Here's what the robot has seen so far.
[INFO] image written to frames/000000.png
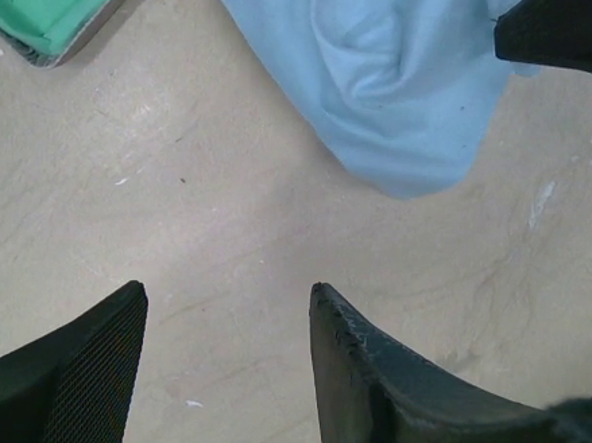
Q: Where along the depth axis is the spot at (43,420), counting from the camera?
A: About 74 mm from the camera.
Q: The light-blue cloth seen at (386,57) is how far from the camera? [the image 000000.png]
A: Looks like 200 mm.
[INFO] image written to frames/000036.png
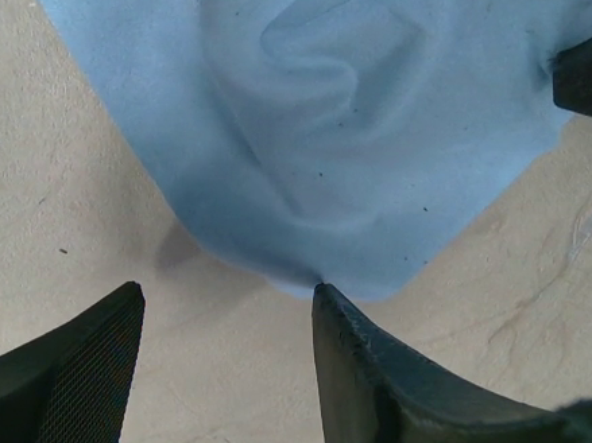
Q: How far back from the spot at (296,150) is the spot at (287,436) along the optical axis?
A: It's 78 mm farther away.
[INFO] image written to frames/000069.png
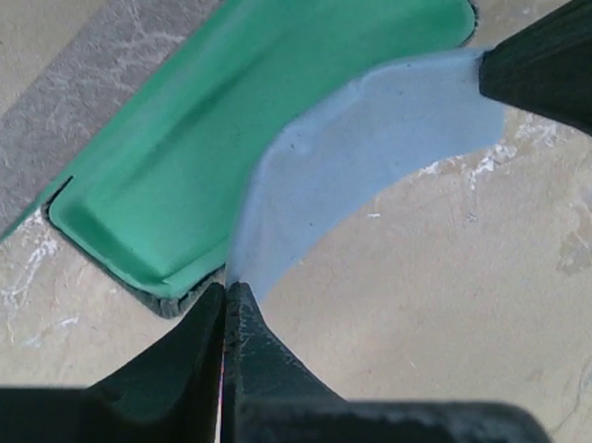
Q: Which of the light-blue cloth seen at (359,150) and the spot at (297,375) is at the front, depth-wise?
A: It's the spot at (297,375).
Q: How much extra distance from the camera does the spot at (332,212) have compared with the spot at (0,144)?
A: Estimated 78 mm.
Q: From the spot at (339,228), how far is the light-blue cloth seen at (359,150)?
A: approx 54 mm
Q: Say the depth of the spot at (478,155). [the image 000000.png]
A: Around 231 mm.
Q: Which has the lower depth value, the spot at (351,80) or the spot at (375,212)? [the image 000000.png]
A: I'd say the spot at (351,80).
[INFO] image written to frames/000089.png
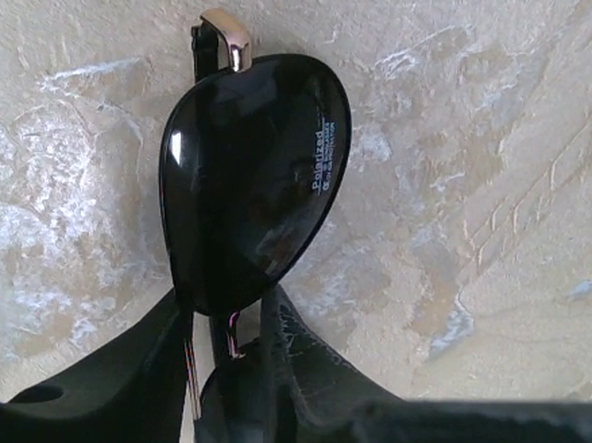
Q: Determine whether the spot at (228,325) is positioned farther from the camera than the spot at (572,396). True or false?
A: False
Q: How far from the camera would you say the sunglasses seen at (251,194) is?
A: Approximately 121 mm.
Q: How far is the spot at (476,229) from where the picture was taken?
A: Close to 164 mm.
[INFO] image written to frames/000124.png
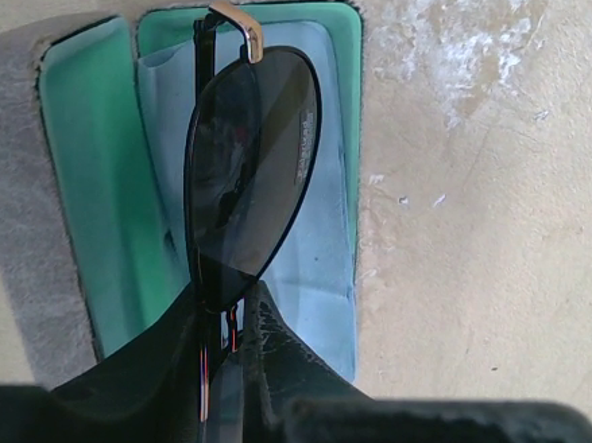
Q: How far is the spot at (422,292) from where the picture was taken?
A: Somewhere near 213 mm.
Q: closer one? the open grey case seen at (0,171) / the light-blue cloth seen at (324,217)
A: The open grey case is closer to the camera.
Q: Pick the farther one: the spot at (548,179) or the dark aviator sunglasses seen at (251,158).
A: The spot at (548,179) sits farther back.
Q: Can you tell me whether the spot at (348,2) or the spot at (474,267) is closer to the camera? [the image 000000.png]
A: That would be the spot at (348,2).
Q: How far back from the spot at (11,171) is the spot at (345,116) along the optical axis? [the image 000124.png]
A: Roughly 75 mm farther from the camera.
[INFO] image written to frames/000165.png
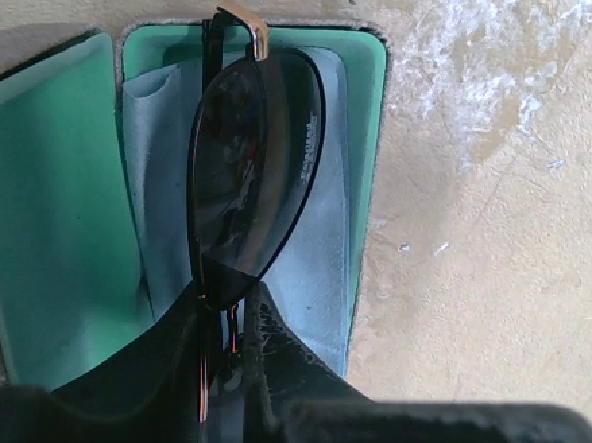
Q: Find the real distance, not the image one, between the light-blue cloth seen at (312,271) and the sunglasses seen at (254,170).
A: Approximately 50 mm.
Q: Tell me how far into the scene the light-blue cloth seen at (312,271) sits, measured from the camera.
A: Its depth is about 162 mm.
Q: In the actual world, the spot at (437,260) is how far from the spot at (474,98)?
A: Around 56 mm, point to point.
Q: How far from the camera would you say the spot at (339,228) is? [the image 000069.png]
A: The spot at (339,228) sits about 220 mm away.
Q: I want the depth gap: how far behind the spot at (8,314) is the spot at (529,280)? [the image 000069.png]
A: That's about 47 mm.
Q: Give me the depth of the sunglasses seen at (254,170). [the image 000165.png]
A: I'd estimate 124 mm.
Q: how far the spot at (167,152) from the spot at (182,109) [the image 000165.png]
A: They're about 11 mm apart.
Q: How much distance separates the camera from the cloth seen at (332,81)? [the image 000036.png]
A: Looks like 125 mm.
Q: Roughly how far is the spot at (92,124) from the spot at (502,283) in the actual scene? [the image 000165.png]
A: Best guess: 151 mm.
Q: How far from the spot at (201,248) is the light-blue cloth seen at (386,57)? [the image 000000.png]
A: Looks like 113 mm.
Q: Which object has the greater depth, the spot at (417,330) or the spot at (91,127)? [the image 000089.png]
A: The spot at (417,330), by depth.
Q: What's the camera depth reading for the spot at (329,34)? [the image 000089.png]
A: Roughly 125 mm from the viewpoint.
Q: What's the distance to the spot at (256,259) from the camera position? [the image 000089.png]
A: Maybe 130 mm.
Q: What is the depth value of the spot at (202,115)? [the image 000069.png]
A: Its depth is about 191 mm.
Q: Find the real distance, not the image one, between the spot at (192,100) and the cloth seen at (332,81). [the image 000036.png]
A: That's roughly 35 mm.
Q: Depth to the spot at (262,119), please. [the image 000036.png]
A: It's roughly 130 mm from the lens.
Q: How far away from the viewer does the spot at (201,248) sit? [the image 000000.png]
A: It's roughly 236 mm from the lens.
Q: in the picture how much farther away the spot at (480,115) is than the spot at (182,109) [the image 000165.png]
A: Depth difference is 39 mm.
